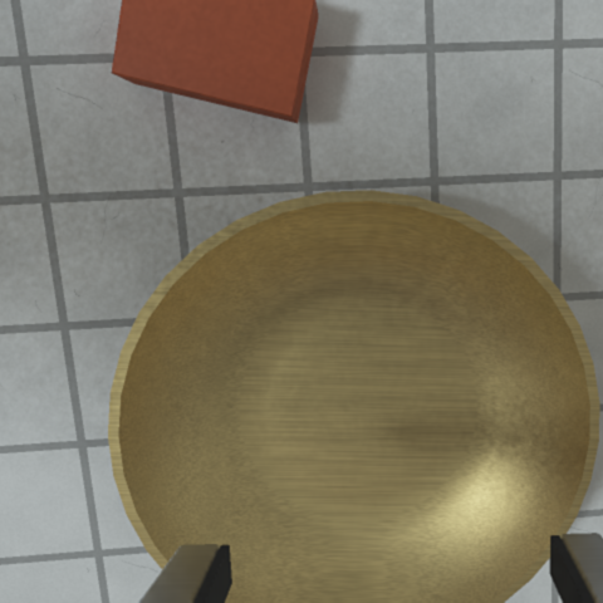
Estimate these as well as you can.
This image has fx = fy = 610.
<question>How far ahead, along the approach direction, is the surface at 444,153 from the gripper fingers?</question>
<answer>That'd be 77mm.</answer>
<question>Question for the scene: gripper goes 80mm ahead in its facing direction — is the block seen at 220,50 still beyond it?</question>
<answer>no</answer>
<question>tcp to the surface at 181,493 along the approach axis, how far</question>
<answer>Close to 58mm.</answer>
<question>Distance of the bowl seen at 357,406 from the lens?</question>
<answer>I'd estimate 204mm.</answer>
